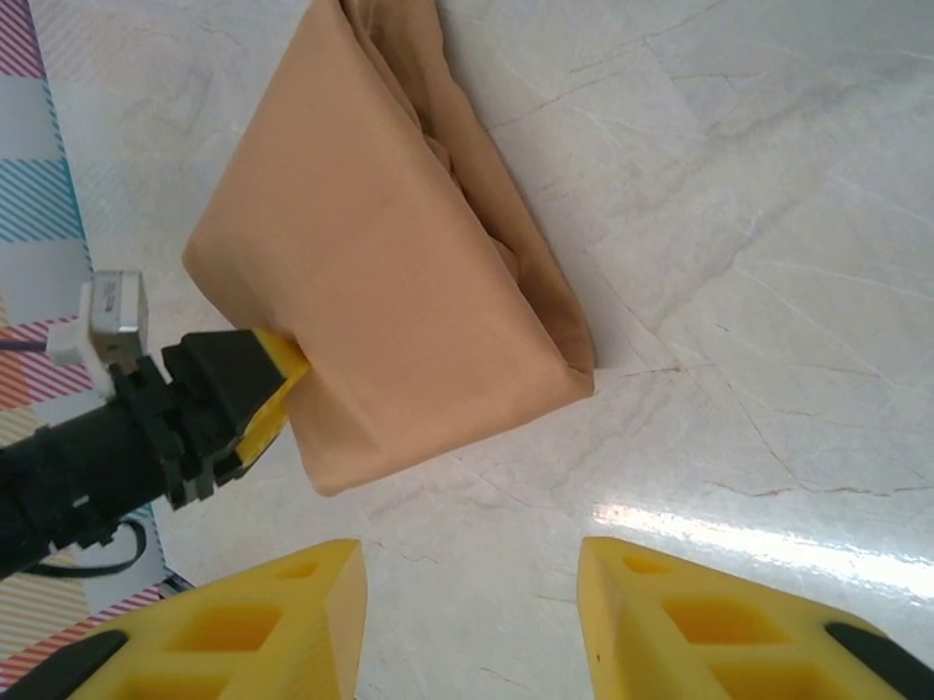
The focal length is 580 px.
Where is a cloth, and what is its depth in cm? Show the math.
Pixel: (368, 232)
Endpoints: (277, 69), (459, 446)
Apparent size = √((459 - 277)² + (446 - 69)²) = 419 px
Real size ≈ 18.9 cm
Distance from the camera = focal length · real size / apparent size = 580 · 18.9 / 419 = 26.2 cm
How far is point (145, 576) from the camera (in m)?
0.711
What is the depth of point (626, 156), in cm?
20.8
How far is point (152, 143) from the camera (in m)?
0.452
